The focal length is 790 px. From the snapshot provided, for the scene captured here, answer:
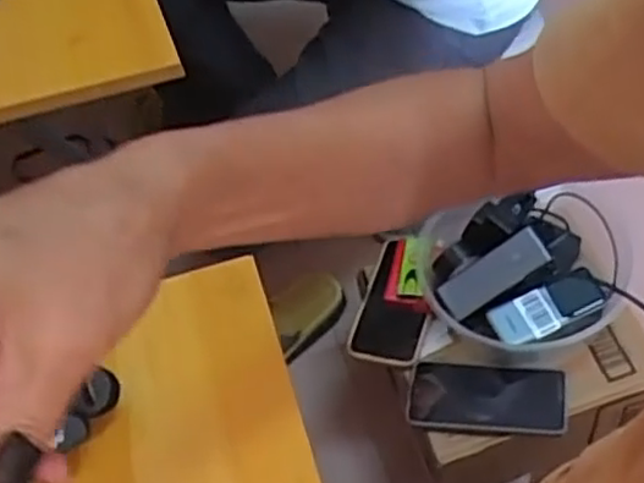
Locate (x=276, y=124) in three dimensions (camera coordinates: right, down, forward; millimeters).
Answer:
(-15, -45, 318)

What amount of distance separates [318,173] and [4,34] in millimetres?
541

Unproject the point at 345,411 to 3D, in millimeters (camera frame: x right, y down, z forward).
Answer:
(32, 214, 1000)

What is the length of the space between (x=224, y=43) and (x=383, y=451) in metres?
0.587

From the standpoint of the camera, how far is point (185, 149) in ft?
0.898

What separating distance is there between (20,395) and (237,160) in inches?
4.05

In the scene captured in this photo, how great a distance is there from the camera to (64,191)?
244 millimetres

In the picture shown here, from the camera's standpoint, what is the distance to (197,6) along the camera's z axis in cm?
108.6

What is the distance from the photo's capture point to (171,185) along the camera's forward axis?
0.856ft

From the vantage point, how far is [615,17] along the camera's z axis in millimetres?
273

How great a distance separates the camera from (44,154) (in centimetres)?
132.2

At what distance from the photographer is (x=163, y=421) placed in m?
0.506

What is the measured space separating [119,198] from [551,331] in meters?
0.639

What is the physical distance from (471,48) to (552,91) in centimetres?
64.9

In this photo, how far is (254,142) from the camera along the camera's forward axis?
11.81 inches

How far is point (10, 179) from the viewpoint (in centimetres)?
133.8

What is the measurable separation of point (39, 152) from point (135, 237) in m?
1.136

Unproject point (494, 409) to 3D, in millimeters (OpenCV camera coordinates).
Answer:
(183, 179, 815)
